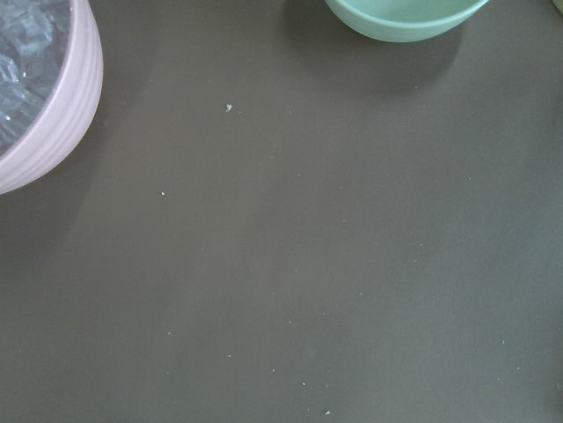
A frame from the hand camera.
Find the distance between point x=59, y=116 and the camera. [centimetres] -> 23.1 cm
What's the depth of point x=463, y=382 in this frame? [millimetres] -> 271 mm
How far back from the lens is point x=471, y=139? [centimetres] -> 29.2 cm
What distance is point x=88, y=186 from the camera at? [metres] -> 0.312 m
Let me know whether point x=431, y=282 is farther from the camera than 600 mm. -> no
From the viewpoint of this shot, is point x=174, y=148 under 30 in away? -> yes
